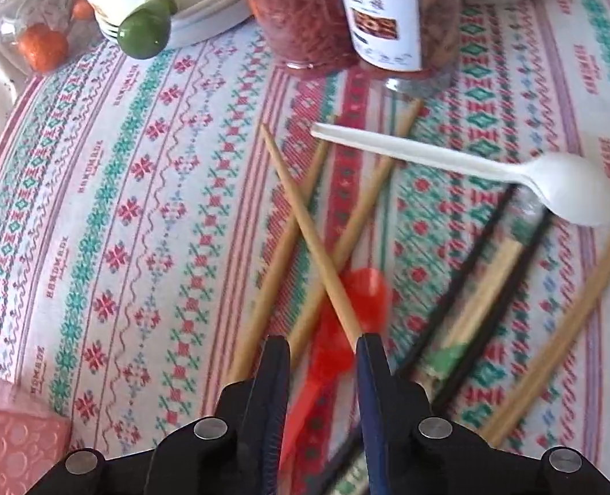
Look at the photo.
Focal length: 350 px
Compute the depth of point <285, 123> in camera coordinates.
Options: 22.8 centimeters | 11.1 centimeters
22.8 centimeters
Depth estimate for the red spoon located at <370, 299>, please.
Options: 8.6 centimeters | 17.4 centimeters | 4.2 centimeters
17.4 centimeters
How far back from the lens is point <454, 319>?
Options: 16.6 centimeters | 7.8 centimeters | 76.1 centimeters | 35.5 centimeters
16.6 centimeters
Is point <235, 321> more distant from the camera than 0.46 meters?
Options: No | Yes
No
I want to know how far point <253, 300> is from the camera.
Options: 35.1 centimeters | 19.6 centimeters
19.6 centimeters
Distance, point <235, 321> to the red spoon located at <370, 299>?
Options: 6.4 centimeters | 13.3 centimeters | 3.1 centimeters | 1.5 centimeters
6.4 centimeters
